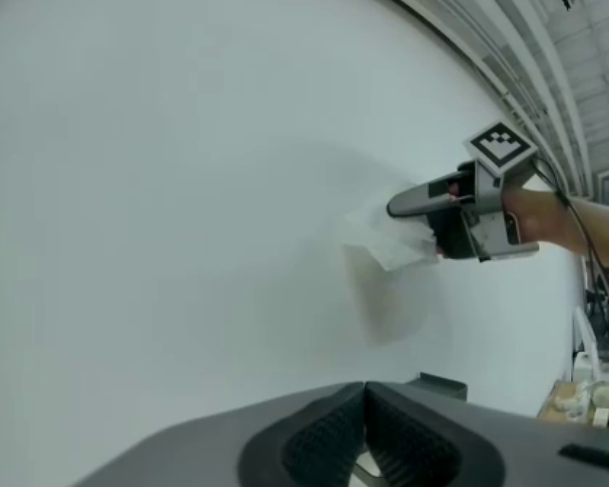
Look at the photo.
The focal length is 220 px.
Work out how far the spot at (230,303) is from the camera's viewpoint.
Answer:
Seen from the camera, the spot at (230,303) lies at a depth of 22.4cm.
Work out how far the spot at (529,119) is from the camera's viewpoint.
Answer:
Seen from the camera, the spot at (529,119) lies at a depth of 95.3cm.
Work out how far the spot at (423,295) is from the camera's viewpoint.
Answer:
Seen from the camera, the spot at (423,295) lies at a depth of 31.4cm.
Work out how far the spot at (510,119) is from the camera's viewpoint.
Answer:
Seen from the camera, the spot at (510,119) lies at a depth of 100.5cm.
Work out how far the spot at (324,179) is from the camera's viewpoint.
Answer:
Seen from the camera, the spot at (324,179) lies at a depth of 30.5cm.
